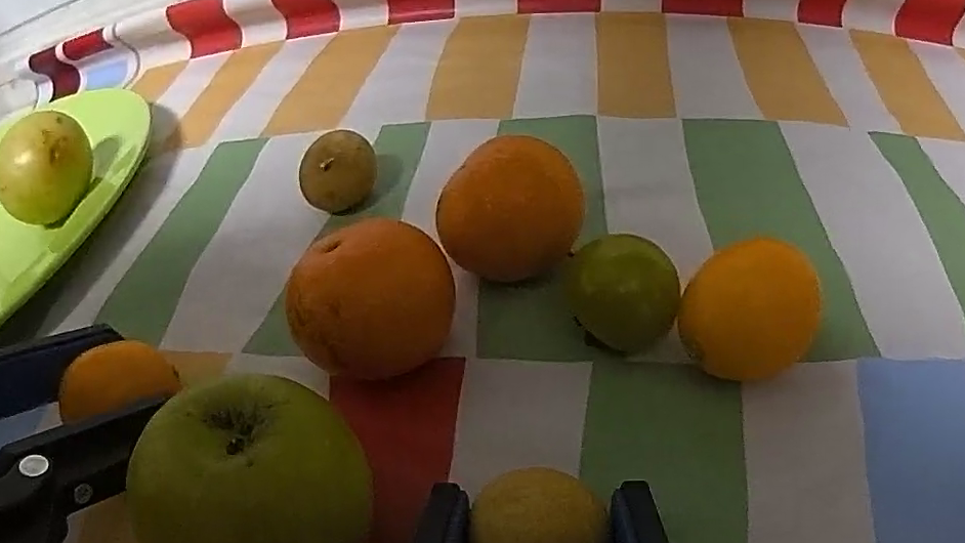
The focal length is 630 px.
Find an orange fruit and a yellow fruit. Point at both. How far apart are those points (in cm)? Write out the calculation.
Orange fruit: pixel (515, 206), depth ≈ 15.4 cm
Yellow fruit: pixel (748, 317), depth ≈ 13.6 cm
Gap in the image plane ≈ 5.9 cm
Depth gap = 15.4 − 13.6 = 1.8 cm
Straight-line distance = √(gap in the image plane² + depth gap²) = √(5.9² + 1.8²) = 6.2 cm
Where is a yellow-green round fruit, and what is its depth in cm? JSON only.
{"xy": [538, 534], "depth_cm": 10.9}
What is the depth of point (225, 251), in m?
0.20
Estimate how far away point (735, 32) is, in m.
0.28
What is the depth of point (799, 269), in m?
0.14
